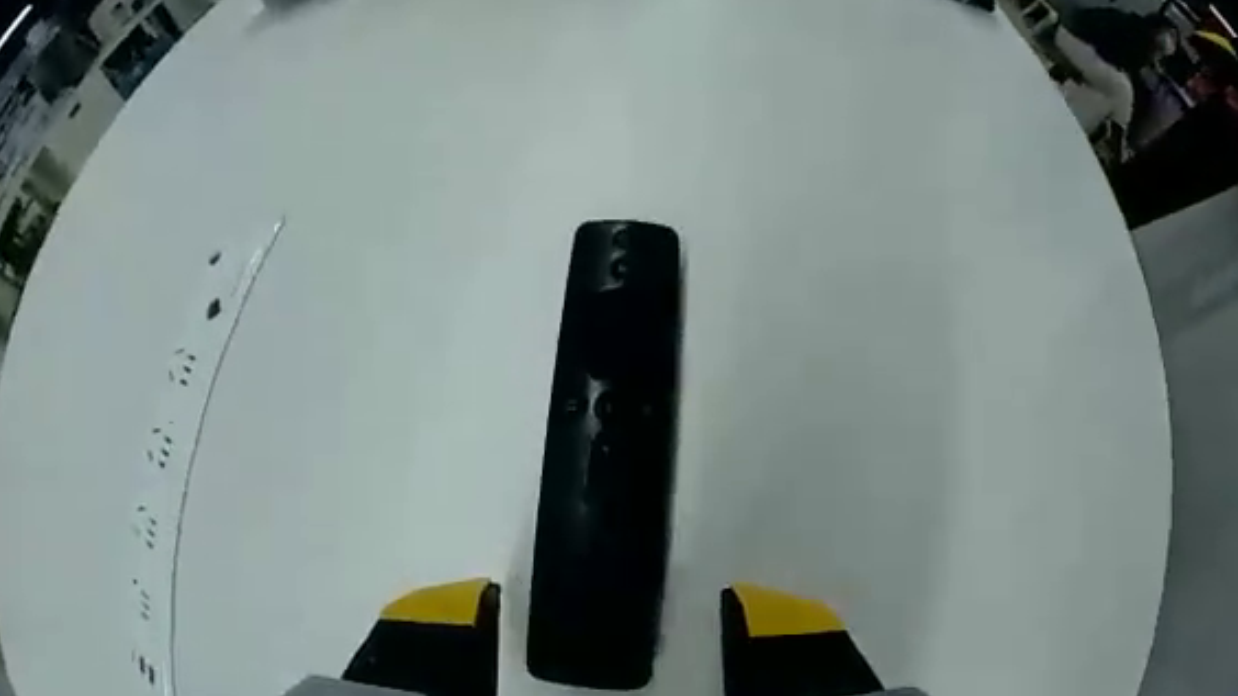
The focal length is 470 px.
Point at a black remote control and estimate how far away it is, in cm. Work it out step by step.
Pixel: (606, 451)
Opposite edges: (545, 448), (674, 460)
Span in the image = √((674 - 545)² + (460 - 448)²) = 130 px
True span ≈ 3.7 cm
Distance = focal length × true span / span in the image = 470 × 3.7 / 130 = 13.4 cm
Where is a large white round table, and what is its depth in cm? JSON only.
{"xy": [898, 297], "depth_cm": 16.6}
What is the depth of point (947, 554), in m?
0.131
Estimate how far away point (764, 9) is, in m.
0.240
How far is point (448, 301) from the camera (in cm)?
16.6
